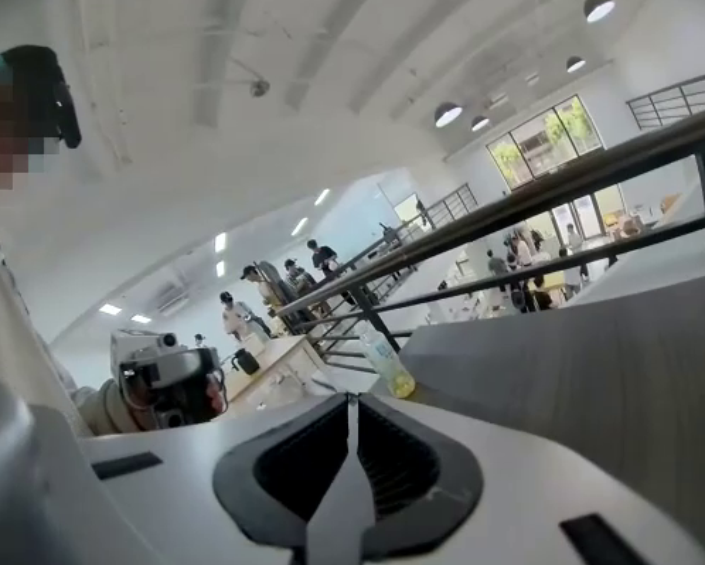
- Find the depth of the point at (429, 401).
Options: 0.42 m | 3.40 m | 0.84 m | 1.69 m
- 0.42 m
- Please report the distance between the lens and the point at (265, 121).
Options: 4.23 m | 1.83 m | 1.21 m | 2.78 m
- 2.78 m
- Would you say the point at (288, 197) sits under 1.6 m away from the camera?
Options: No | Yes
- No
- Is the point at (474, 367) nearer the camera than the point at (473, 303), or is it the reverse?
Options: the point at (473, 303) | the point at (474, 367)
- the point at (474, 367)
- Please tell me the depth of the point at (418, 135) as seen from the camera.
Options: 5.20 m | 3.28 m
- 5.20 m
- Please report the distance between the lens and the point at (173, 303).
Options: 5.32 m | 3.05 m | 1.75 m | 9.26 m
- 5.32 m
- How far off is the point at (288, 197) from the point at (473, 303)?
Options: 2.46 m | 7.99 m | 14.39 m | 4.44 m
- 4.44 m
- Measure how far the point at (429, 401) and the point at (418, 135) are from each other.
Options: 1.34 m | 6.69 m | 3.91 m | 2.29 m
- 6.69 m
